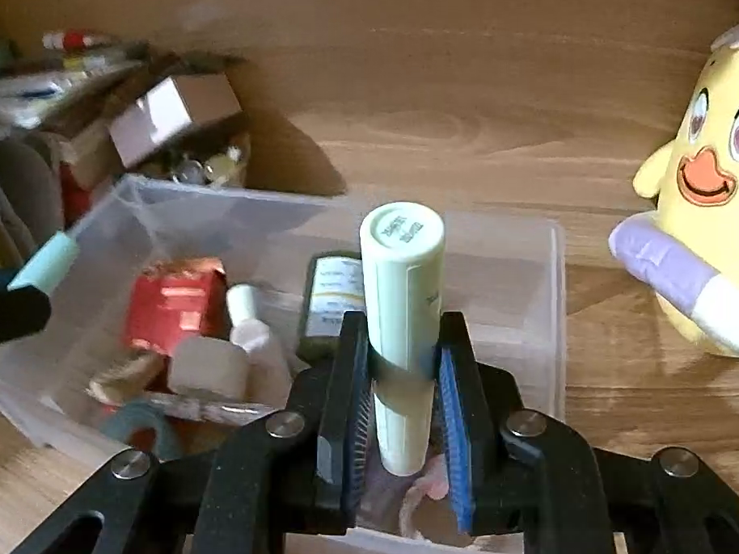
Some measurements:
Operator: Find a light green tube and give the pixel.
Robot: (402, 301)
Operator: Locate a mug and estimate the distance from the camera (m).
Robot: not in this picture
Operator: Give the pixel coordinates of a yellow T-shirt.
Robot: yellow T-shirt not visible
